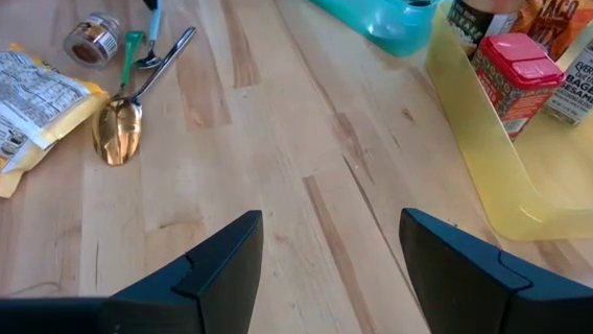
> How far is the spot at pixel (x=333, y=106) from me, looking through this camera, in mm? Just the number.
352
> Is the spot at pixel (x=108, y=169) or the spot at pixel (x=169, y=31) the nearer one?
spot at pixel (x=108, y=169)
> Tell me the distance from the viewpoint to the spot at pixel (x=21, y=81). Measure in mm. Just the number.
308
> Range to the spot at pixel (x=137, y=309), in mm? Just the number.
41
